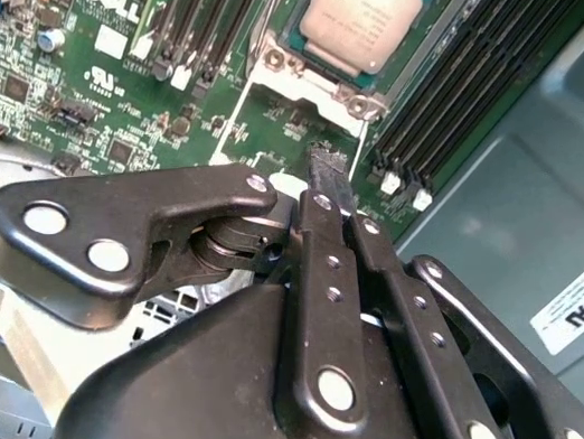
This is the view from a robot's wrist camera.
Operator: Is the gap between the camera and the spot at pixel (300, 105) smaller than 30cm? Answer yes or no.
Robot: Yes.
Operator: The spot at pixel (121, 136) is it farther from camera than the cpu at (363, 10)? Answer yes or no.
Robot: Yes.
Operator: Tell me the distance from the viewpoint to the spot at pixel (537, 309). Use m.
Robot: 0.160m.
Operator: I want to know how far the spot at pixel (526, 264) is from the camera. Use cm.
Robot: About 17.3cm from the camera.
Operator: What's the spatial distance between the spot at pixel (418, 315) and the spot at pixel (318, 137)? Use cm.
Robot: It comes to 15.2cm.
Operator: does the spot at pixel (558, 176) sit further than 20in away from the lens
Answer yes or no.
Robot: No.
